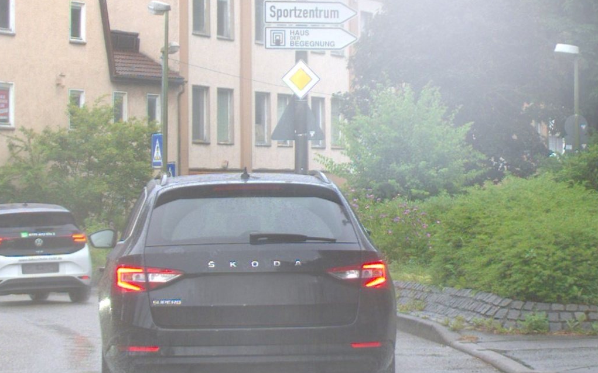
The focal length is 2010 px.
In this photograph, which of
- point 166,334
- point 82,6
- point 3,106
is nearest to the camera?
point 166,334

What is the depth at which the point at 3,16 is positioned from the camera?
2261 inches

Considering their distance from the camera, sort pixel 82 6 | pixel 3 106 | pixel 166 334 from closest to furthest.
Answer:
1. pixel 166 334
2. pixel 3 106
3. pixel 82 6

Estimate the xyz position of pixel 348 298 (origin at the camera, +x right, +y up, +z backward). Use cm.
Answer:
(27, -61, -1099)

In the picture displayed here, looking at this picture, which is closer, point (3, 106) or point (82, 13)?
point (3, 106)

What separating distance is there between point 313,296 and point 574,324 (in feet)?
22.5

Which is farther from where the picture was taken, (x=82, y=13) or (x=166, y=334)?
(x=82, y=13)

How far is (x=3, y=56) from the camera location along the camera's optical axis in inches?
2264

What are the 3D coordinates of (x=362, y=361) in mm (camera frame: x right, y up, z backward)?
(342, -940, -10889)

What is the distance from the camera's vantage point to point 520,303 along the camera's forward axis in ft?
58.3

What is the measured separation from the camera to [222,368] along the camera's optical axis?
10851mm

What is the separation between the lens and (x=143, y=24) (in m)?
68.7

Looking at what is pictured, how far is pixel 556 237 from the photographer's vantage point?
18.3 m

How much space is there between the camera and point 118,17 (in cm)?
6312

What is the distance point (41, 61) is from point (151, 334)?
49021mm

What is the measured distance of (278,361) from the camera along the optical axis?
35.5 feet

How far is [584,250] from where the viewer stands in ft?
58.6

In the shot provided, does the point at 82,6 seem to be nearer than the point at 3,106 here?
No

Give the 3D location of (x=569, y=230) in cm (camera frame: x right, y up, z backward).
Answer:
(246, -40, -1836)

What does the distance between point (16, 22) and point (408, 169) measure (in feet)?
92.2

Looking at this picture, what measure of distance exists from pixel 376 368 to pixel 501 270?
7843 millimetres

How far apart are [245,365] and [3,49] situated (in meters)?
47.6

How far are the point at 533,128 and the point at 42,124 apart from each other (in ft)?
57.6
